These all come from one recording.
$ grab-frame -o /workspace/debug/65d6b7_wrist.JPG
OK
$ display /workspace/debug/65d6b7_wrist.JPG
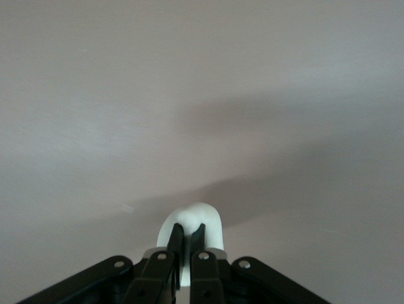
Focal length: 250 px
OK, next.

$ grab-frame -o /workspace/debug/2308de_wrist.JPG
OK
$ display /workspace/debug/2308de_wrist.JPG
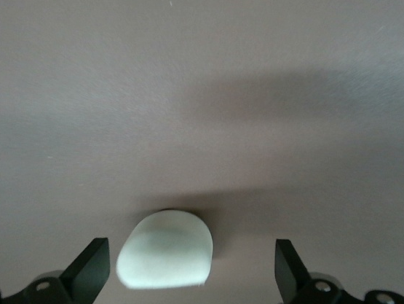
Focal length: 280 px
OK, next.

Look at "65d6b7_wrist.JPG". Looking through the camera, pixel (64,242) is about twenty-three centimetres away.
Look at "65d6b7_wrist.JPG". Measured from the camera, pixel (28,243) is twenty-three centimetres away.
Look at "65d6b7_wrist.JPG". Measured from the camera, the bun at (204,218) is sixteen centimetres away.
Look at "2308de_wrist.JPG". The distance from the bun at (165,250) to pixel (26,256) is thirteen centimetres.
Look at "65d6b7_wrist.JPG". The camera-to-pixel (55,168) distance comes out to twenty-two centimetres.
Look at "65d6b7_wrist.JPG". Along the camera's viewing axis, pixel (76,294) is nine centimetres out.
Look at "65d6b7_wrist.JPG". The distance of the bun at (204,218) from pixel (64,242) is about fifteen centimetres.
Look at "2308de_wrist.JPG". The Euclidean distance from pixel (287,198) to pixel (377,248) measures eight centimetres.
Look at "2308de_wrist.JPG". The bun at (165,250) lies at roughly seventeen centimetres from the camera.
